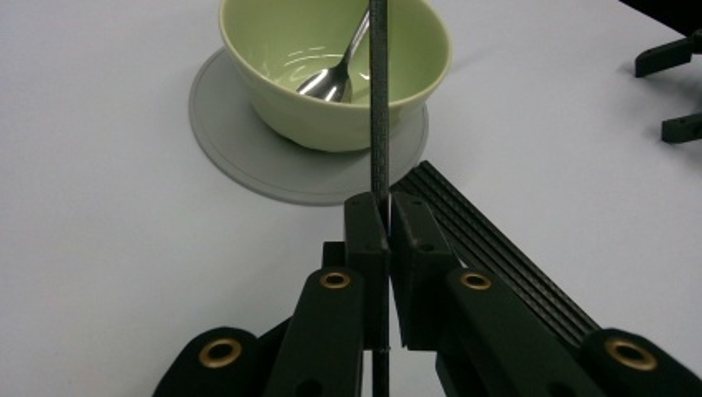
### closer to camera: the bowl @ x=331, y=106 or the spot at pixel x=629, y=136?
the bowl @ x=331, y=106

### Identify whichever of the spot at pixel x=65, y=186 and the spot at pixel x=542, y=144 lies farther from the camera.
the spot at pixel x=542, y=144

### I want to know how far the spot at pixel x=601, y=15 is from the camera. I need it in cm. No need to be exact.
39 cm

### How far back from the lens is the spot at pixel x=17, y=336 in cm? No need to be exact.
15 cm

